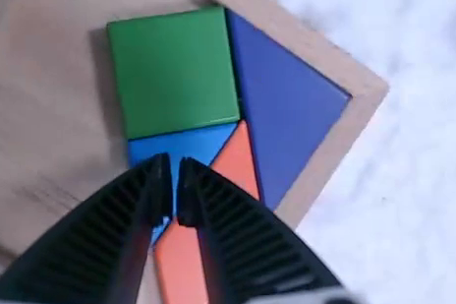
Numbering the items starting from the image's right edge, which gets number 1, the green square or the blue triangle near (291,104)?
The blue triangle
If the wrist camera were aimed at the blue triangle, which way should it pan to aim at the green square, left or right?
Left
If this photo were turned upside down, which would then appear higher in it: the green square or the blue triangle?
The blue triangle
